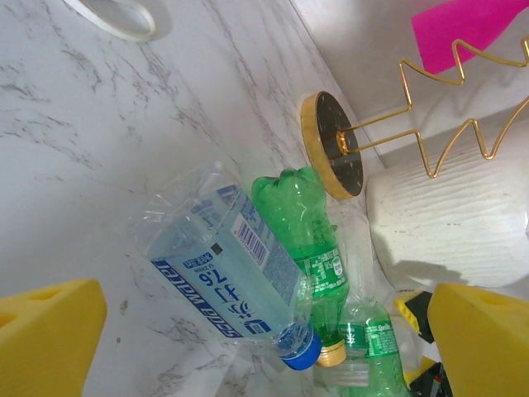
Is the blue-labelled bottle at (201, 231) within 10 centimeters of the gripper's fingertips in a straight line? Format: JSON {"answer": true}
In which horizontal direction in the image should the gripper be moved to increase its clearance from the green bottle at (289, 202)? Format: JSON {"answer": "left"}
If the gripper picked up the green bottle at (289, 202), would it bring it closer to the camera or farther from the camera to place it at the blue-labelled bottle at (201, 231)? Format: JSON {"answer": "closer"}
